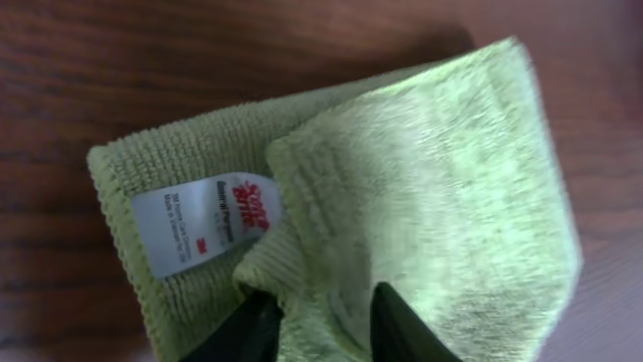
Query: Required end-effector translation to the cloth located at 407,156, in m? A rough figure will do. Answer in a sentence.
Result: Move 0.03 metres to the right, 0.03 metres up and 0.03 metres forward.
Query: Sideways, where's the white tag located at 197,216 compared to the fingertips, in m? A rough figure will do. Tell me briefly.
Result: Maybe 0.03 metres to the left.
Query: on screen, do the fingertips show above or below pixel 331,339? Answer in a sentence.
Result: The fingertips appear above pixel 331,339 in the image.
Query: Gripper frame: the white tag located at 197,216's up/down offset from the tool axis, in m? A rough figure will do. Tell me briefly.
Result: Just 0.03 metres up.
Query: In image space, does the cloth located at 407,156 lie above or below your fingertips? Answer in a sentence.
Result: In the photo, the cloth located at 407,156 is above the fingertips.
